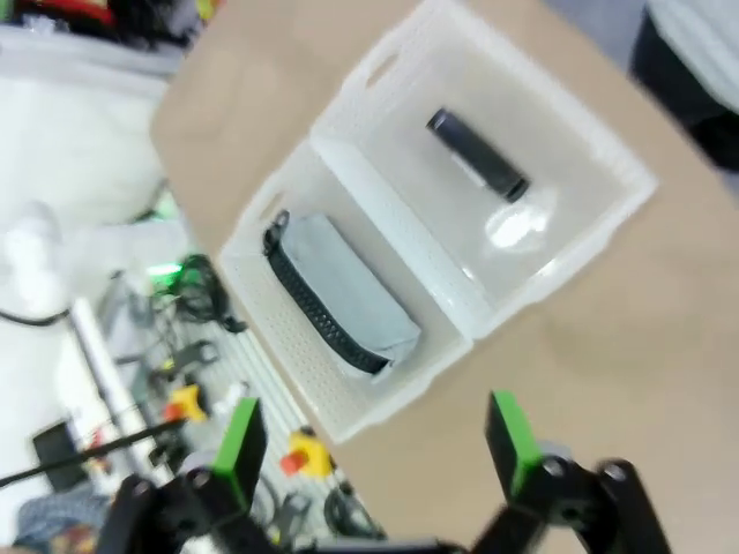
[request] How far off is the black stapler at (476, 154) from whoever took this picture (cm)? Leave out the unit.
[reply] 38.9
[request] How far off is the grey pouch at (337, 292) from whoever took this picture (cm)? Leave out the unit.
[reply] 49.7
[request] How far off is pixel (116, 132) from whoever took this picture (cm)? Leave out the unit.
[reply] 155.8
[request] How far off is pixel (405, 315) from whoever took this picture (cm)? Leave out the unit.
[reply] 47.4
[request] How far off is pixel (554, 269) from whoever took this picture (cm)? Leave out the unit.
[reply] 33.5
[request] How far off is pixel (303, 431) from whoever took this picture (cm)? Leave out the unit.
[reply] 72.9
